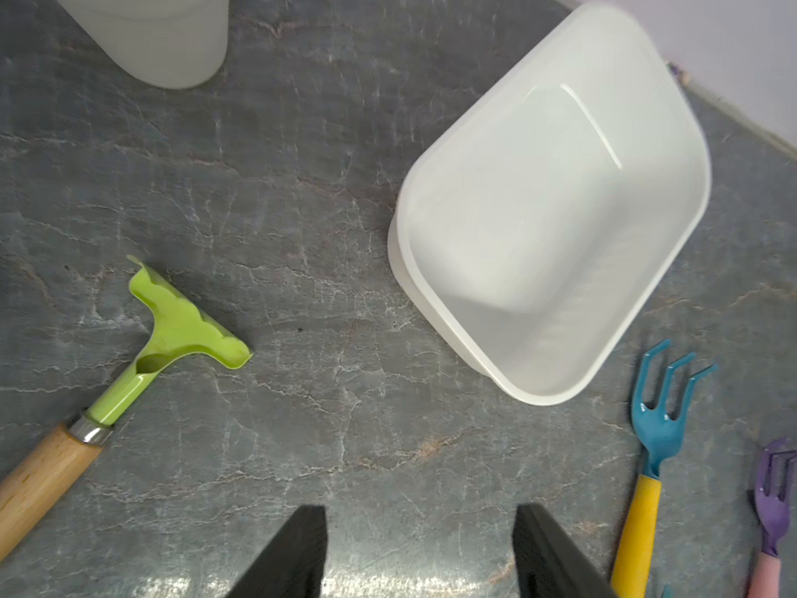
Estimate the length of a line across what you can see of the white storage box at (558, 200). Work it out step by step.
Real size ≈ 16.7 cm
Opposite edges: (470, 107), (650, 296)
Size in pixels = sqrt((650 - 470)^2 + (296 - 107)^2) = 261 px
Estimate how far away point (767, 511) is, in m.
0.380
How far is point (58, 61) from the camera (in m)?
0.194
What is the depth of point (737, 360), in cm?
38.1
